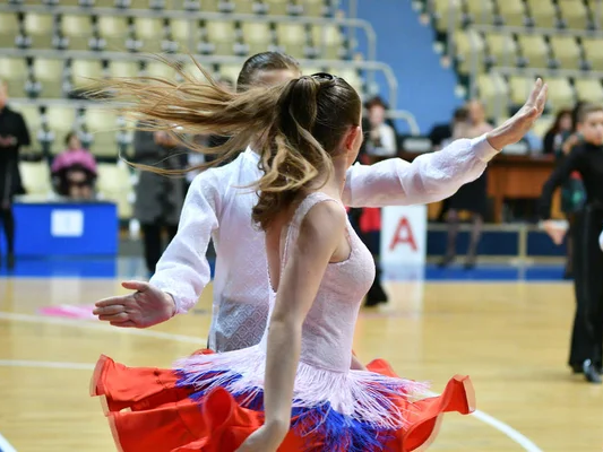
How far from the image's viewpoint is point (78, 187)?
45.6 feet

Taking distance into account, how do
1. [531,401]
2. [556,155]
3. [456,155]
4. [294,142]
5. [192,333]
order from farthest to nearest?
[556,155]
[192,333]
[531,401]
[456,155]
[294,142]

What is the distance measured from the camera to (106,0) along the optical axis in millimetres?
17265

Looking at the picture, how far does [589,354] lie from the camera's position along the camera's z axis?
6.86 metres

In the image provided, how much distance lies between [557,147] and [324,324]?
11219mm

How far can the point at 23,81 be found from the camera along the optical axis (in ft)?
51.3

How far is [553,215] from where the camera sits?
1562cm

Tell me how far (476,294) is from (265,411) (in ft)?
29.5

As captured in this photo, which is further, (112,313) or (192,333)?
(192,333)

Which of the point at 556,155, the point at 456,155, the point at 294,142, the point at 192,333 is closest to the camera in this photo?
the point at 294,142

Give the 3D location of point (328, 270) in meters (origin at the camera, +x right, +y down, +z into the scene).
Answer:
(0.07, 0.11, 2.86)

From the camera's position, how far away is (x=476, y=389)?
644cm

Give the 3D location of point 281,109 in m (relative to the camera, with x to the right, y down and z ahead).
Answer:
(-0.05, -0.28, 2.86)

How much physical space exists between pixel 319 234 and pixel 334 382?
47cm

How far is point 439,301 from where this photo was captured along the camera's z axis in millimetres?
10806

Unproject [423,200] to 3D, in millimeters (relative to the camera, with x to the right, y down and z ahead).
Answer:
(376, -78, 3605)

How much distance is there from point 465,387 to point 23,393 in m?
3.62

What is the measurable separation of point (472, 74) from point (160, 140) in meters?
7.98

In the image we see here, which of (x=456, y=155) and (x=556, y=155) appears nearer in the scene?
(x=456, y=155)

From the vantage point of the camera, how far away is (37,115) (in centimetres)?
1509

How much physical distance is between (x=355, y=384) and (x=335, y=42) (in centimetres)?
1469

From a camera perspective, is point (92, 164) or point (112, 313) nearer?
point (112, 313)

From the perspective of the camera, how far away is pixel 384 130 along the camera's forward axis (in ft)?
45.8
